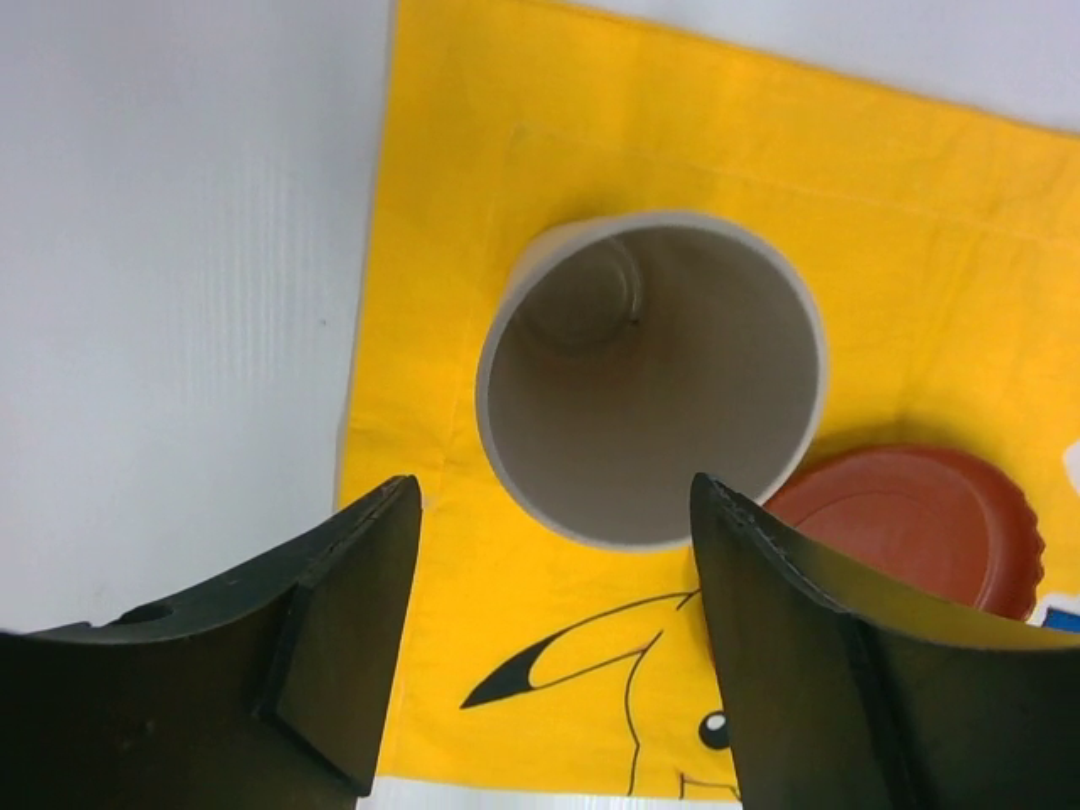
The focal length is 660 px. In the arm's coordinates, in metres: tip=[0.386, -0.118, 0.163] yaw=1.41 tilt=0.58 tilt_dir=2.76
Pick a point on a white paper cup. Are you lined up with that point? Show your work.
White paper cup: pixel (653, 353)
Going straight down, the gripper lands at: (527, 409)
Error right in the image ≈ 0.054 m
Error up in the image ≈ 0.005 m
Image right, in the arm's axes = (cos(yaw), sin(yaw)) = (cos(1.41), sin(1.41)) = (0.160, 0.987)
Image up, in the arm's axes = (-sin(yaw), cos(yaw)) = (-0.987, 0.160)
Move = error right × image right + error up × image up = 0.054 × (0.160, 0.987) + 0.005 × (-0.987, 0.160) = (0.004, 0.054) m
New position = tip + move = (0.386, -0.118) + (0.004, 0.054) = (0.390, -0.064) m
Length of the move = √(0.004² + 0.054²) = 0.054 m
Lined up (within 0.02 m)? 0.054 ≥ 0.02, so no
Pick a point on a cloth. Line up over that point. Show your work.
Cloth: pixel (923, 215)
Going straight down, the gripper lands at: (527, 409)
Error right in the image ≈ 0.178 m
Error up in the image ≈ 0.055 m
Image right, in the arm's axes = (cos(yaw), sin(yaw)) = (cos(1.41), sin(1.41)) = (0.160, 0.987)
Image up, in the arm's axes = (-sin(yaw), cos(yaw)) = (-0.987, 0.160)
Move = error right × image right + error up × image up = 0.178 × (0.160, 0.987) + 0.055 × (-0.987, 0.160) = (-0.026, 0.184) m
New position = tip + move = (0.386, -0.118) + (-0.026, 0.184) = (0.360, 0.066) m
Length of the move = √((-0.026)² + 0.184²) = 0.186 m
Lined up to begin with (within 0.02 m)? 0.186 ≥ 0.02, so no
